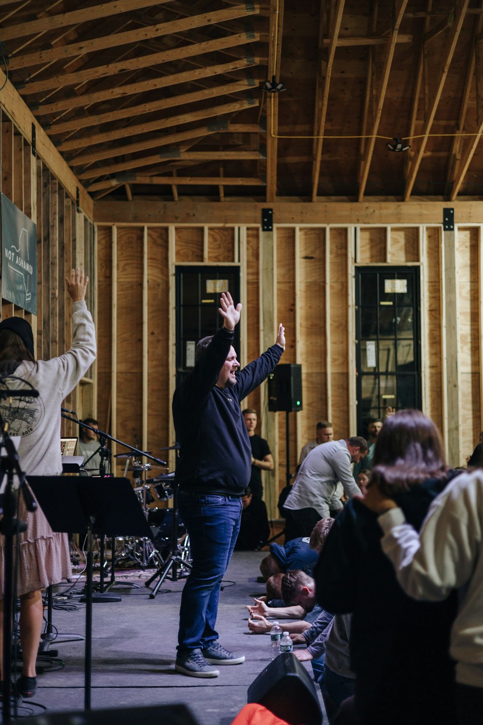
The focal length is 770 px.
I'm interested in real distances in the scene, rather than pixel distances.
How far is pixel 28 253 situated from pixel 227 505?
4309 millimetres

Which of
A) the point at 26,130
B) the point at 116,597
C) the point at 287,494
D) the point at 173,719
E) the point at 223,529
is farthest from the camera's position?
the point at 287,494

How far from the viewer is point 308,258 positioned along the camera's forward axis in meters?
10.7

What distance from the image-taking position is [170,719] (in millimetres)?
1488

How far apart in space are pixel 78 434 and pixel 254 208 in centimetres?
395

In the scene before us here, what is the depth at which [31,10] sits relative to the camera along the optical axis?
6.79 meters

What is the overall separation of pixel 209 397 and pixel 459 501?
237cm

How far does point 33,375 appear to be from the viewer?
3.39 m

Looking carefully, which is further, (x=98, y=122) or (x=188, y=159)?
(x=188, y=159)

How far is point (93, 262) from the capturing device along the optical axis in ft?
34.4

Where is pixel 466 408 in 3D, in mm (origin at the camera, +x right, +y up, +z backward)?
(3065, -621, -10508)

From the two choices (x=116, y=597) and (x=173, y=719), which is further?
(x=116, y=597)

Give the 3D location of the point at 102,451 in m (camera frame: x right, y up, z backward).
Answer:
(-1.07, -0.68, -5.91)

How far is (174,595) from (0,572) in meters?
3.09

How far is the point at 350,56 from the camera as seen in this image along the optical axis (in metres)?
9.51

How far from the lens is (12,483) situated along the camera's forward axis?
2600mm

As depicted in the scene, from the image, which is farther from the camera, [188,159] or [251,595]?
[188,159]

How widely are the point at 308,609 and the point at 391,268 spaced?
7095 mm

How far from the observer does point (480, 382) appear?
10492 millimetres

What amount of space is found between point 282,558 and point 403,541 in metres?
4.57

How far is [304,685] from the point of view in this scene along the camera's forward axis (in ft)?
9.55

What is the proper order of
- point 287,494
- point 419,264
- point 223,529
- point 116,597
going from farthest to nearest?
point 419,264, point 287,494, point 116,597, point 223,529

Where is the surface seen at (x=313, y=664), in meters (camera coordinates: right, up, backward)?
(0.34, -1.42, -3.63)
